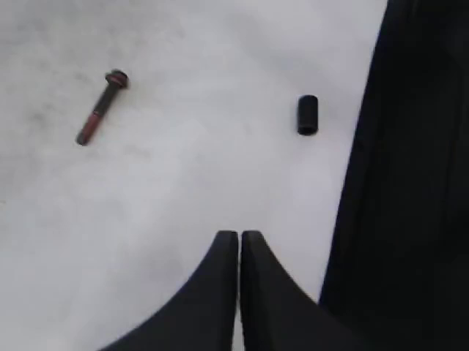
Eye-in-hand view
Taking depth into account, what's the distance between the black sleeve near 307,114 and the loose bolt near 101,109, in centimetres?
17.5 cm

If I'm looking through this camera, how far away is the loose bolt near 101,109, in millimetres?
305 mm

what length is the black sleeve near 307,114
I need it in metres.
0.036 m

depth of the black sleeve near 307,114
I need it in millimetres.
312 mm

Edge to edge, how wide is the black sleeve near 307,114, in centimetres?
1.8 cm

